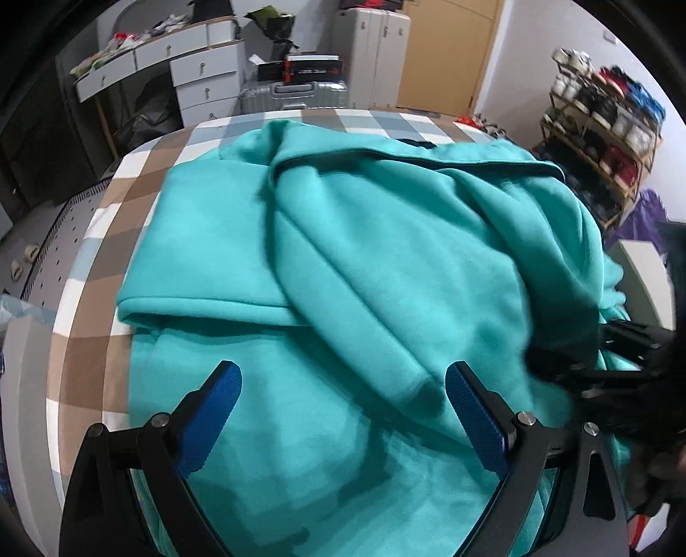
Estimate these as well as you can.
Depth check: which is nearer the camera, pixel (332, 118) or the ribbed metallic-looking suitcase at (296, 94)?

Pixel (332, 118) is closer.

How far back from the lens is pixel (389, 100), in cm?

About 107.3 cm from the camera.

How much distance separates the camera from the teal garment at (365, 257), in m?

Depth: 0.138 m.

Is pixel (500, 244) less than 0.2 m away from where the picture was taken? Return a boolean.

True

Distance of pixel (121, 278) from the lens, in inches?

Pixel (121, 278) sits about 6.9 in away.

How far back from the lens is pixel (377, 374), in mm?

I'd estimate 120 mm.

